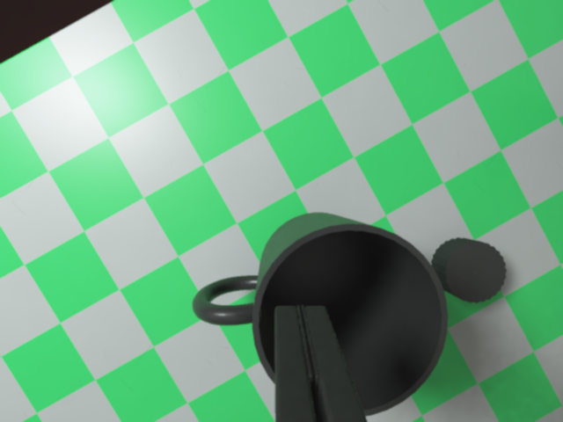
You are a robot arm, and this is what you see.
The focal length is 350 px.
Along the camera's viewing axis, the cap located at (470, 269) is 9.9 inches out.
Measured in 3D, the distance from the cap located at (470, 269) to the mug located at (357, 295) is 3.2 inches.
Relative to the camera, the point at (468, 53) sits at a depth of 10.5 inches.
In this image, the depth of the mug located at (357, 295) is roughly 10.6 inches.
Relative to the camera, the point at (550, 145) sits at a depth of 10.7 inches.
The distance from the camera to the point at (356, 154) comes out to 10.6 inches.
